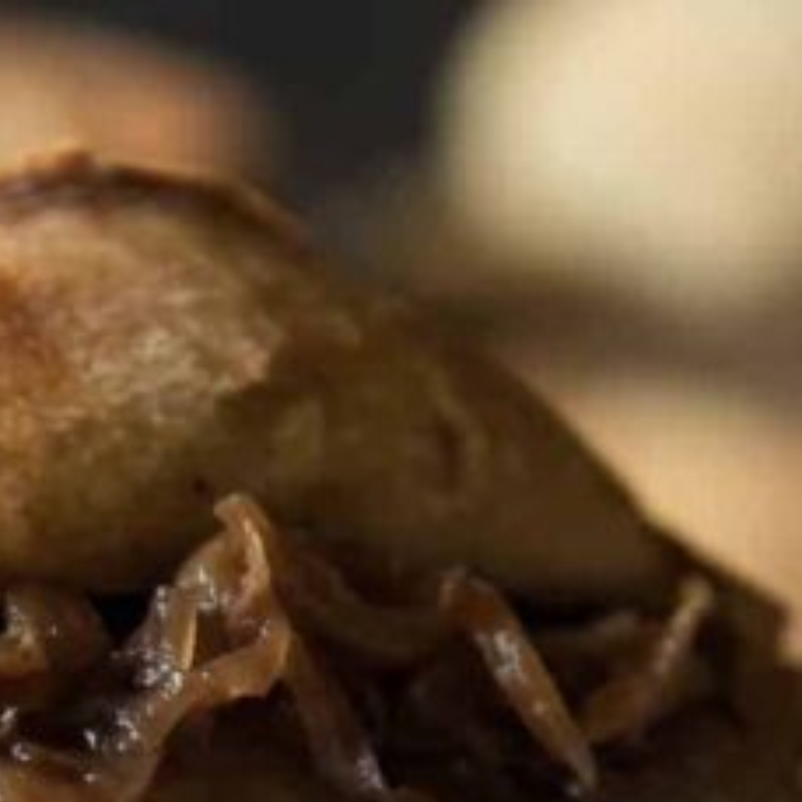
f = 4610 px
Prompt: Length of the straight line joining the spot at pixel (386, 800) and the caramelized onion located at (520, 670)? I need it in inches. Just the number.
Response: 0.7

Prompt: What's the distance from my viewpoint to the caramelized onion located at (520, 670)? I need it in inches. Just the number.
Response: 15.6

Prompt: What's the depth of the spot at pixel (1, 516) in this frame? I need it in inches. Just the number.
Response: 14.8

